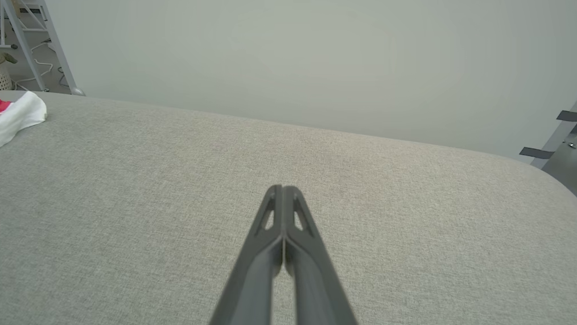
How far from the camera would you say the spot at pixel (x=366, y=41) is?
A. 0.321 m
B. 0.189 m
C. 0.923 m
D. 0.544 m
D
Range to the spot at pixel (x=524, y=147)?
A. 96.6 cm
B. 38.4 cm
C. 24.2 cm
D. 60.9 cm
D
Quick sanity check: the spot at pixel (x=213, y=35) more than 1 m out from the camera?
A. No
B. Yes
A
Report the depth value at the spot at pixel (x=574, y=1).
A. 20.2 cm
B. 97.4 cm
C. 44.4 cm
C
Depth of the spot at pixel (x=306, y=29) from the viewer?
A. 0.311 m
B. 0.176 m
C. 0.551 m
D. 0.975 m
C
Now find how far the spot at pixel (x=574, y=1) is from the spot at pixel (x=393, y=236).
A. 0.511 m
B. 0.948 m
A
